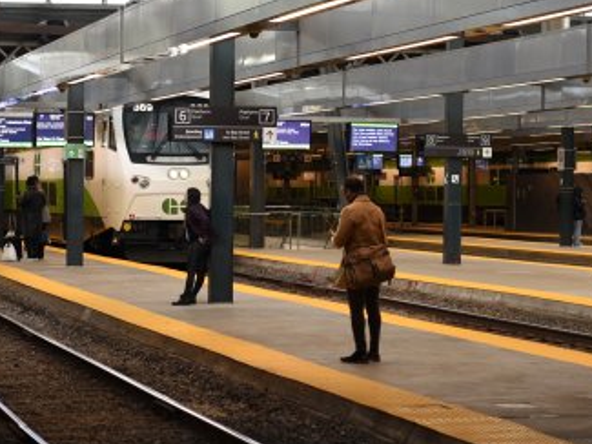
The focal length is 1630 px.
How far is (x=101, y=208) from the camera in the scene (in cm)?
3472

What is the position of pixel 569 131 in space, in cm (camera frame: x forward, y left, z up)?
(4013, -672, 222)

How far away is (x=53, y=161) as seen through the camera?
125ft

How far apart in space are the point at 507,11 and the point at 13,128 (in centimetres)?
2037

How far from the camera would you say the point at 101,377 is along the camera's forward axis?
15.3m

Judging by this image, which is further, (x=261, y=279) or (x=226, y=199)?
(x=261, y=279)

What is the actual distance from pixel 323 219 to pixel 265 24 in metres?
22.3

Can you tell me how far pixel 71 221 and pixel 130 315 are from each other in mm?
11138

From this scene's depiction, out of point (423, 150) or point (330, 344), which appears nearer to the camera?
point (330, 344)

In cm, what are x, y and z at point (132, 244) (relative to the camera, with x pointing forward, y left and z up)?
(3385, 342, -47)

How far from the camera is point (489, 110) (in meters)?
35.3

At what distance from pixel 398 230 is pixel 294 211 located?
1997cm

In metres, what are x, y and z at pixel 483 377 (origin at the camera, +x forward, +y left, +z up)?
(13.57, -1.56, -1.30)

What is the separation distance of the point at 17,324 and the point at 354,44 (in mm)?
5821

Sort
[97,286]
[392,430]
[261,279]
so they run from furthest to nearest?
[261,279] → [97,286] → [392,430]

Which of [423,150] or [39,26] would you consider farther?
[39,26]

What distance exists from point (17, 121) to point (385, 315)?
58.4 feet

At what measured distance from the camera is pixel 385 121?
4030 centimetres

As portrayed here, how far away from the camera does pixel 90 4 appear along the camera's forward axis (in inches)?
2414

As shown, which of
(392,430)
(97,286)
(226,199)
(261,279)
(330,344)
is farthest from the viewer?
(261,279)

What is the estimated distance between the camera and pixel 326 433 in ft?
38.3

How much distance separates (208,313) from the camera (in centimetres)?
2016

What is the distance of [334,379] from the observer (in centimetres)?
1318
